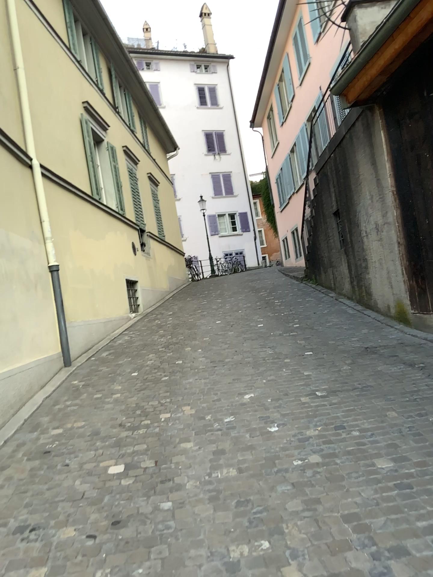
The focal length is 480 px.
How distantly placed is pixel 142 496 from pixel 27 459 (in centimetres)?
122

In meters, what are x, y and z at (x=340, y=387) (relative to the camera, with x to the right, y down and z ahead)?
(1.12, 0.92, 4.39)

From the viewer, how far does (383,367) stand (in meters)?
4.88

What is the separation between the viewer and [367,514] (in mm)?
2379

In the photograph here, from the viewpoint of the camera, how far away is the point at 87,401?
480 cm

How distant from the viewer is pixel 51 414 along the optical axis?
451 cm

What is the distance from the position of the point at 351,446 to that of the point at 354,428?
1.02 ft

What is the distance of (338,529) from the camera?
2279mm

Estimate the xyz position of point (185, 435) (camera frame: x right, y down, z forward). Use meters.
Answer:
(-0.25, 1.14, 3.69)

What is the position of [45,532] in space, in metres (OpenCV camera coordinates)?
(-0.92, 1.31, 2.58)

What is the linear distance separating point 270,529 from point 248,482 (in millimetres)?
503

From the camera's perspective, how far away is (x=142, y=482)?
3.01 m

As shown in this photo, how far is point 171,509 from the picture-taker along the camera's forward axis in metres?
2.65

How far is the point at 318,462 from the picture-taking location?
299 cm

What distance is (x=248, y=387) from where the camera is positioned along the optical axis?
4.72 meters
